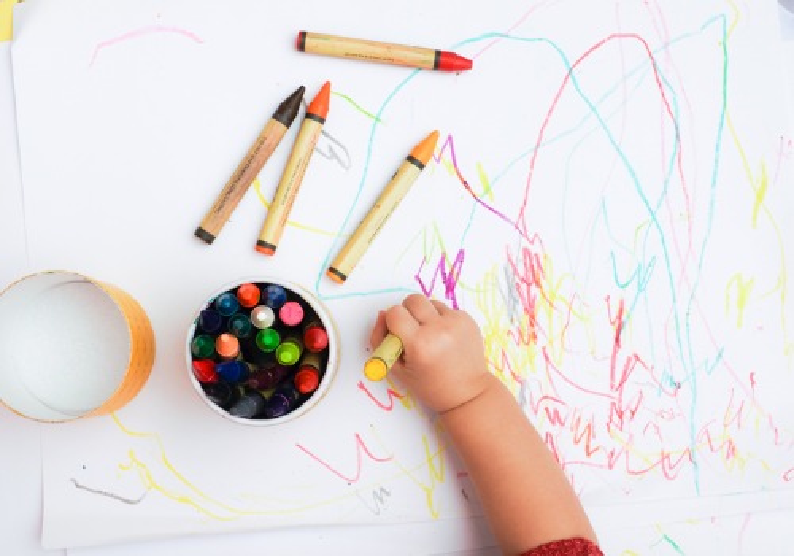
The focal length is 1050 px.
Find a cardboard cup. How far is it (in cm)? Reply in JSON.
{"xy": [329, 348], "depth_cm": 49.4}
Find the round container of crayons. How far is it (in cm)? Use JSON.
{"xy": [262, 351], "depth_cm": 49.0}
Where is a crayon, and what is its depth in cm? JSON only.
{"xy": [294, 172], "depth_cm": 53.8}
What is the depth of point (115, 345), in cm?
50.6
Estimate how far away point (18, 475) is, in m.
0.53
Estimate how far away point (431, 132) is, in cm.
55.7
